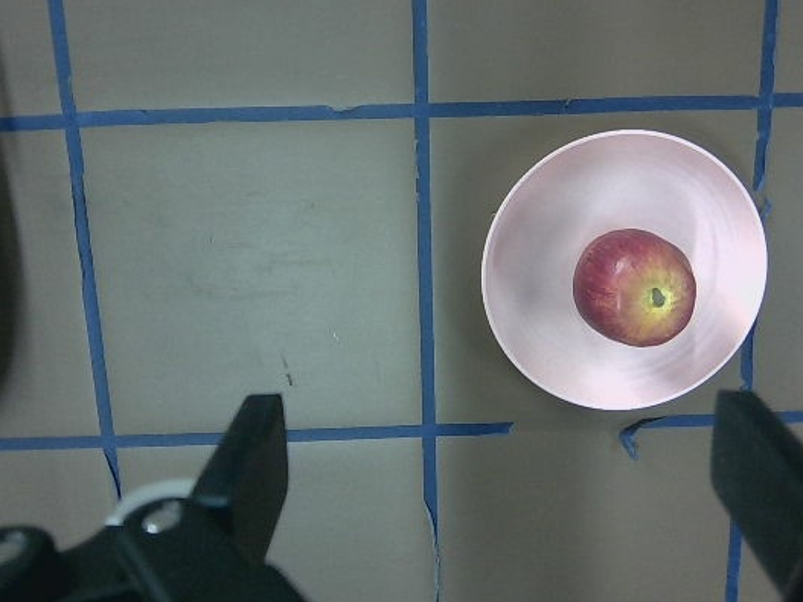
### Test item: indicate whether the apple is located left or right of the gripper.
right

### What is the depth gap between the gripper fingertips and the apple, along the approach direction only? Measure in meters.
0.276 m

